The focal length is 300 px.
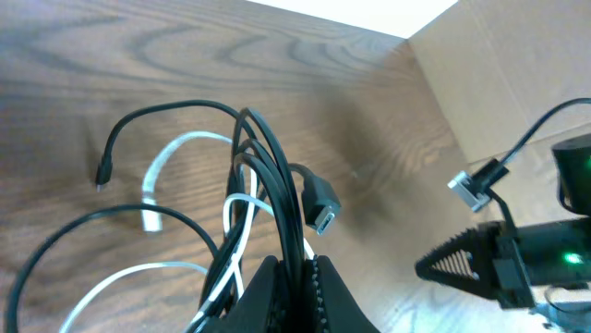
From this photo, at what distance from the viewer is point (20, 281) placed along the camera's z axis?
0.630ft

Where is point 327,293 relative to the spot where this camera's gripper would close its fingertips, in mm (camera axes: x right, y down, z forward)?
(8, -4, -26)

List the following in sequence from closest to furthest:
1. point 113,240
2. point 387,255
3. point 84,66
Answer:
point 113,240, point 84,66, point 387,255

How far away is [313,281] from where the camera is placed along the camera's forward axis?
0.080 m

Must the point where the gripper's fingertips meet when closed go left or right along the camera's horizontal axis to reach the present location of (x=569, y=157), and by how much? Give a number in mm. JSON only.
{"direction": "right", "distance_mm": 240}

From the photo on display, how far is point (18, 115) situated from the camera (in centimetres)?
22.2

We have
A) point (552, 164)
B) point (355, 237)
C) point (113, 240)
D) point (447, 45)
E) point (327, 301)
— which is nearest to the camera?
point (327, 301)

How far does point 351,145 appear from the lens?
19.49 inches

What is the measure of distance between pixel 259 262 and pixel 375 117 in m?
0.384

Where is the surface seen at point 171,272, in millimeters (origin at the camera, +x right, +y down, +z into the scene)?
(-107, 89, 252)

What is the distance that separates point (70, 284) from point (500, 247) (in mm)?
350

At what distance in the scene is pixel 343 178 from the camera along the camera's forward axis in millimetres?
450

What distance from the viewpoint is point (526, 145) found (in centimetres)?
74.9

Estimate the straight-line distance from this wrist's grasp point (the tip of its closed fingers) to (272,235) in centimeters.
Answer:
24.1

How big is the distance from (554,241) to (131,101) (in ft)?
1.344

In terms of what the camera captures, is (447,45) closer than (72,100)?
No

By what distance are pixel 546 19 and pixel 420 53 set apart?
28.3cm

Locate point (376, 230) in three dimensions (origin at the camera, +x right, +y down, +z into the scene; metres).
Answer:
(0.120, 0.097, 0.456)

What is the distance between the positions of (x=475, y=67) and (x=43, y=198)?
912mm

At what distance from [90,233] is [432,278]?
33.2cm

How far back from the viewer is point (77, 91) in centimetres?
25.4

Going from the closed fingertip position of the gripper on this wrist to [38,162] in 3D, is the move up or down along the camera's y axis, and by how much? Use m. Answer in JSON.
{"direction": "up", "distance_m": 0.037}

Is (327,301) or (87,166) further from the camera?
(87,166)

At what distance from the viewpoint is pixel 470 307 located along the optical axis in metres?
0.563

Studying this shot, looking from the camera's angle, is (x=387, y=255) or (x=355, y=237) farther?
(x=387, y=255)

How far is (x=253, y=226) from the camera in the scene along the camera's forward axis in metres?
0.320

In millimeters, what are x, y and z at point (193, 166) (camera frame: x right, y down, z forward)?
(-104, -1, 299)
